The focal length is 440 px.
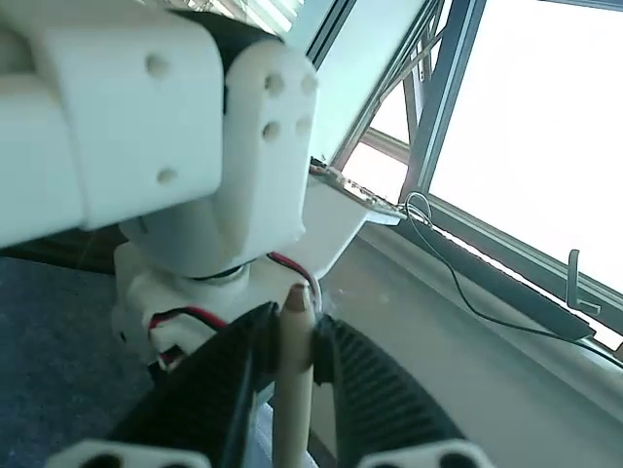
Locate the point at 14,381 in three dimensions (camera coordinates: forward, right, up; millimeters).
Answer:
(388, -274, -130)

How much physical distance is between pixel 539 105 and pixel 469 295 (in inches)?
21.36

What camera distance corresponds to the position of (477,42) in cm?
90.1

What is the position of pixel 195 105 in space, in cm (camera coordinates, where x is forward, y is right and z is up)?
(9.5, -2.7, 2.8)

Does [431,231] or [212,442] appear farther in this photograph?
[431,231]

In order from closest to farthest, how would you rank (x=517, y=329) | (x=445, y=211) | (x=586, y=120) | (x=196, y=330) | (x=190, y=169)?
(x=190, y=169), (x=196, y=330), (x=517, y=329), (x=586, y=120), (x=445, y=211)

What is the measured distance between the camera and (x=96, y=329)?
1.713 feet

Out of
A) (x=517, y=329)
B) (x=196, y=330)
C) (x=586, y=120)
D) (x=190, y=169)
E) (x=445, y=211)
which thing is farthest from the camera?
(x=445, y=211)

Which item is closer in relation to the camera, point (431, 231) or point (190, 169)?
point (190, 169)

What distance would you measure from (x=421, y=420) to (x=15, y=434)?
0.383 meters

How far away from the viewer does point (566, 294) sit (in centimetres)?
75.0

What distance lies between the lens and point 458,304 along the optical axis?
44.6cm

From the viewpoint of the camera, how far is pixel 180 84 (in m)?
0.090

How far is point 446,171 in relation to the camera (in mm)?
955

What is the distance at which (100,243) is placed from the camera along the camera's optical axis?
65.1 centimetres

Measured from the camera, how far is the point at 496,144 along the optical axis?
87.5cm

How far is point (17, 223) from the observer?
7.8 cm

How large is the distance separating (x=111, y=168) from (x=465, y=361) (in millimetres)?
441

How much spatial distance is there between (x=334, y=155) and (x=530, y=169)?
14.48 inches

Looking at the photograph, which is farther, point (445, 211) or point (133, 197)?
point (445, 211)

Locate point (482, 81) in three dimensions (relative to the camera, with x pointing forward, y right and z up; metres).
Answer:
(0.895, 0.323, 0.310)

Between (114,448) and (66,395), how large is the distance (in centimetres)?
40.7

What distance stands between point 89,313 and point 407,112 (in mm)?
891
